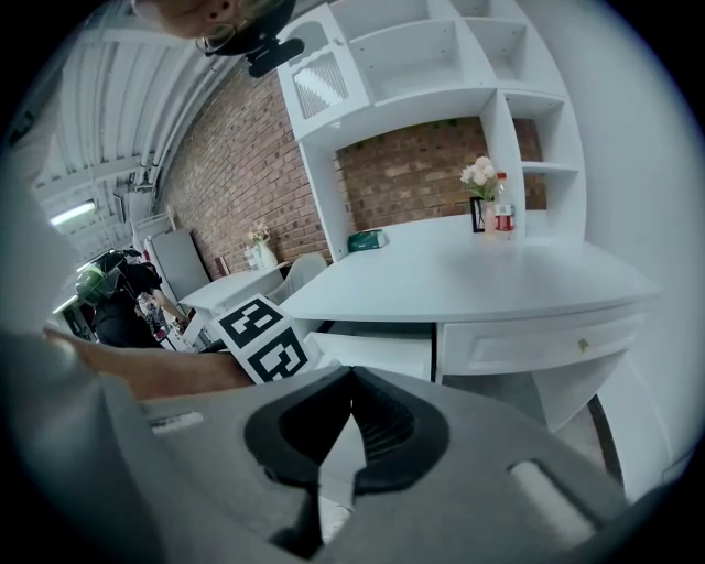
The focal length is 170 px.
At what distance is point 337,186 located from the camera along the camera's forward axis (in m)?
0.758

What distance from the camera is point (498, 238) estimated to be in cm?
46.8

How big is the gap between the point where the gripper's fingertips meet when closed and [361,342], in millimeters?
325

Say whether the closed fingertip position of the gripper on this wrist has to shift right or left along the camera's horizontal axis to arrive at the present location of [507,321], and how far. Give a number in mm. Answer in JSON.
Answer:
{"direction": "right", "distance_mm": 252}

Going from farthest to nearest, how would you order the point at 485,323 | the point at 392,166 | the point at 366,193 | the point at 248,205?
the point at 248,205 > the point at 366,193 > the point at 392,166 > the point at 485,323

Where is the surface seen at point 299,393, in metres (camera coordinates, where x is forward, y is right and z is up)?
(0.066, -0.025, -0.052)

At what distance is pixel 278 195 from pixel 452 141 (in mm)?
1067

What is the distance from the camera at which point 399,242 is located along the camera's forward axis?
2.471 ft

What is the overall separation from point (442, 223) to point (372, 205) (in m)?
0.367

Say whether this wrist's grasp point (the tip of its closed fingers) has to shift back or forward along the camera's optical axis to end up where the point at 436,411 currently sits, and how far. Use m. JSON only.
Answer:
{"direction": "back", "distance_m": 0.054}

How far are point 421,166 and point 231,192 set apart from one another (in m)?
1.442

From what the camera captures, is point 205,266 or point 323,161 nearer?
point 323,161

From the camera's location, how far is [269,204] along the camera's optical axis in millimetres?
1060

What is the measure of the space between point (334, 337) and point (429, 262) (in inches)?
13.46

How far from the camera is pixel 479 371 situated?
0.264 m

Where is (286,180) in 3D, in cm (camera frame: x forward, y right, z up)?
(93.5, -43.0, 66.0)

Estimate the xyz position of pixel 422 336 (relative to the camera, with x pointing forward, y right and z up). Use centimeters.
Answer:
(49.0, 21.7, -17.2)

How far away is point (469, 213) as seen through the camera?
68.3 cm

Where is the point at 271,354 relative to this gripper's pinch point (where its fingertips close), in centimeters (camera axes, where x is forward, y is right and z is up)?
(3.1, -6.9, -1.4)

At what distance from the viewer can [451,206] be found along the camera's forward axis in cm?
70.6

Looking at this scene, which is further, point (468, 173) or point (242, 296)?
point (242, 296)

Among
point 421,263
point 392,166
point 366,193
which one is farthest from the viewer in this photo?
point 366,193

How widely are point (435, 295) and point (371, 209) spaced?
27.52 inches

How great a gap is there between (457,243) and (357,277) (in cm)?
39.0

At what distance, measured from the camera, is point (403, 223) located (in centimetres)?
82.7

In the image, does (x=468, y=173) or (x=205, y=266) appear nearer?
(x=468, y=173)

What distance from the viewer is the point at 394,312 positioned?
11.16 inches
